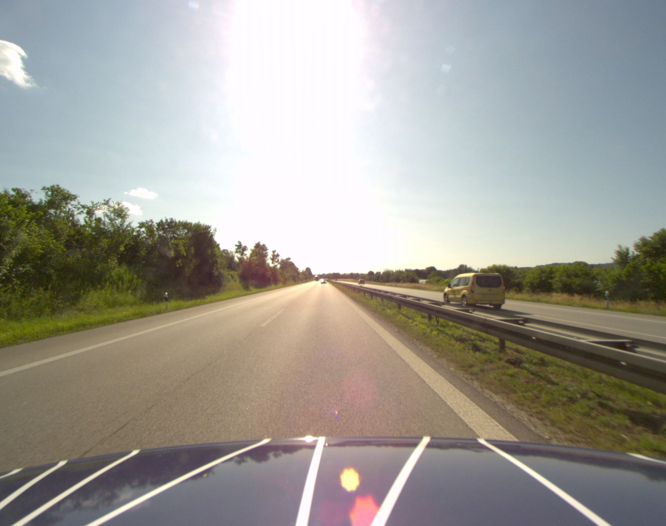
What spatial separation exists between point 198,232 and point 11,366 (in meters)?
26.4

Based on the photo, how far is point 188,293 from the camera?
26.7 meters

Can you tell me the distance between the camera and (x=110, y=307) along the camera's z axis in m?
16.8

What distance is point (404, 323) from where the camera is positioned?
421 inches

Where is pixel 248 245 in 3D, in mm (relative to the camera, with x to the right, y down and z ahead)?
(-16476, -3131, 59405)

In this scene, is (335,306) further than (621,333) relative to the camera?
Yes

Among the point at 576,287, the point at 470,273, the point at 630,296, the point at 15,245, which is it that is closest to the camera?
the point at 15,245

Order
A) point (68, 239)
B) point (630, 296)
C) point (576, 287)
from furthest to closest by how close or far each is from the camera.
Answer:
point (576, 287) → point (630, 296) → point (68, 239)

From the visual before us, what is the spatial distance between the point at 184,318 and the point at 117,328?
118 inches

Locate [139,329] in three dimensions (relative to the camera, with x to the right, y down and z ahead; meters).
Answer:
(-7.02, 2.43, 10.78)

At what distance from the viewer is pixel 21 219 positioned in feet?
39.3

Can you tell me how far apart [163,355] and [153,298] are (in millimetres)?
16809

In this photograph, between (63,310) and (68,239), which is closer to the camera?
(63,310)

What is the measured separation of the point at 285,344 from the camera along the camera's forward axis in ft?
25.5

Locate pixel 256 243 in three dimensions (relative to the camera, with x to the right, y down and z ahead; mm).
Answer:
(-16094, -3983, 64357)

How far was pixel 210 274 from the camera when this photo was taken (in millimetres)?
33286

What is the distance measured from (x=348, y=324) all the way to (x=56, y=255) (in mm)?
15115

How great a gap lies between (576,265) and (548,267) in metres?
3.60

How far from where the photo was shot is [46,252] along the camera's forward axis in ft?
47.6

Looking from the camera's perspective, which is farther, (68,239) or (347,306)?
(68,239)

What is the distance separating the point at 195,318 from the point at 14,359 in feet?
22.9

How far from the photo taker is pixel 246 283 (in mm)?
48113

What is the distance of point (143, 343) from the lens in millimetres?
8274
